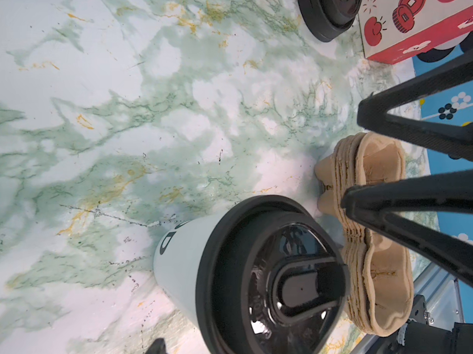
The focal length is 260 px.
the black lid located at (273, 276) est. width:
8.0 centimetres
